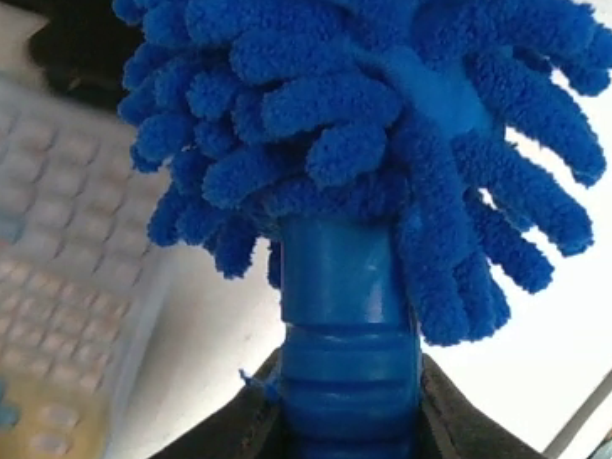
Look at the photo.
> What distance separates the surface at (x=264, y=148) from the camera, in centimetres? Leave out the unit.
10.9
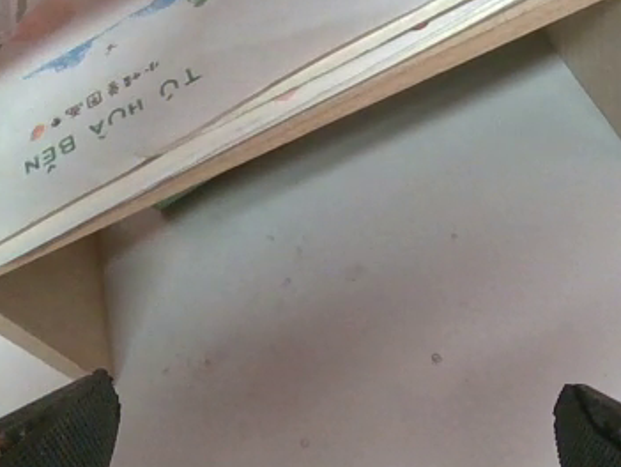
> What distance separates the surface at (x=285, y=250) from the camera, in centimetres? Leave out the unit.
41.1
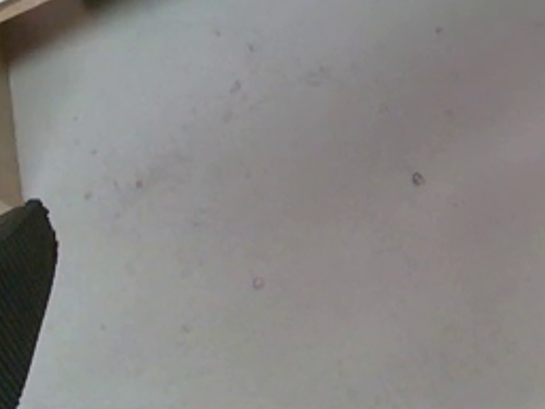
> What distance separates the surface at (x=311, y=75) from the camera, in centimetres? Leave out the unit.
38.0
